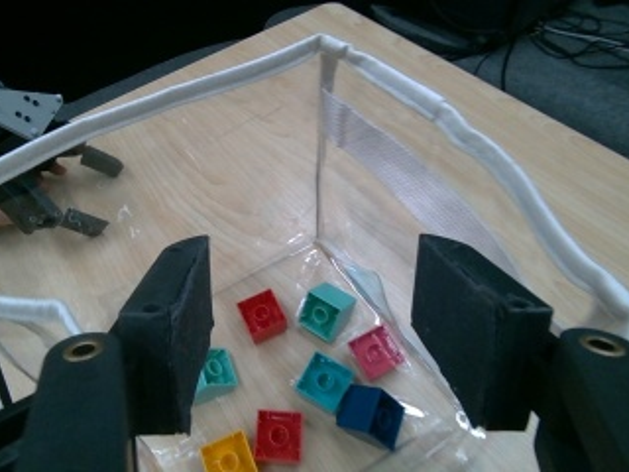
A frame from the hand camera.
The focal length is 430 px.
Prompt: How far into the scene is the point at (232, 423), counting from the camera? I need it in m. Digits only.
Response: 0.309

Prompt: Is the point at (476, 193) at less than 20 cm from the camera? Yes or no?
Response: No

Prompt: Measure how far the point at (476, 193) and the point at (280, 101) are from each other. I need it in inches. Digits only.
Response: 10.0

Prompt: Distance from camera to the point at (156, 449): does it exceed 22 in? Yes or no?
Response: No

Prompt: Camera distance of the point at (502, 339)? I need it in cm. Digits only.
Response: 7.4

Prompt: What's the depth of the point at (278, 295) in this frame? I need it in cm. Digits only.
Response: 37.1

